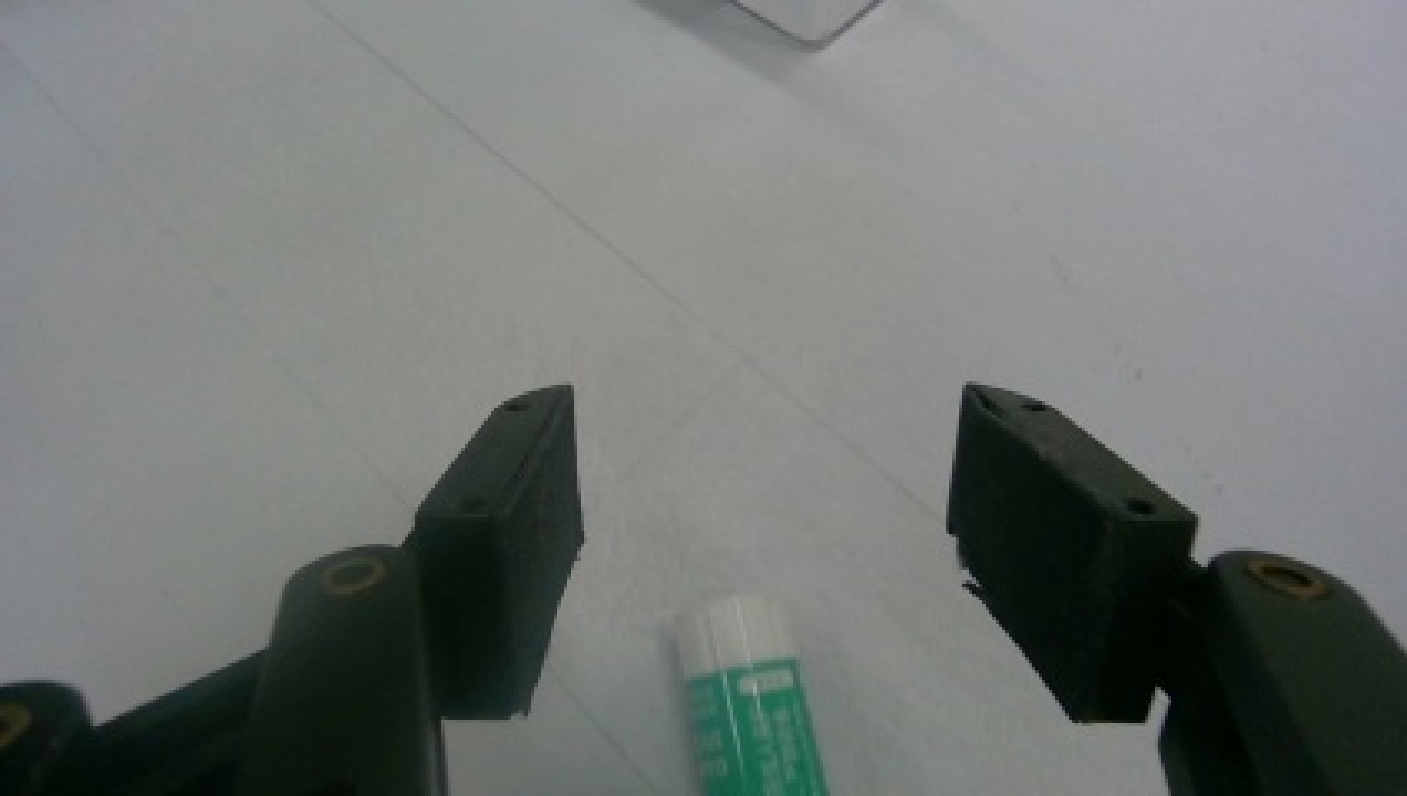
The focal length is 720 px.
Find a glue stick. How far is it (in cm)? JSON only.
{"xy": [748, 718], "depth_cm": 14.7}
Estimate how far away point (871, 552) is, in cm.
17.9
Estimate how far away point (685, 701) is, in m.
0.166
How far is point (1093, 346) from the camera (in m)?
0.201
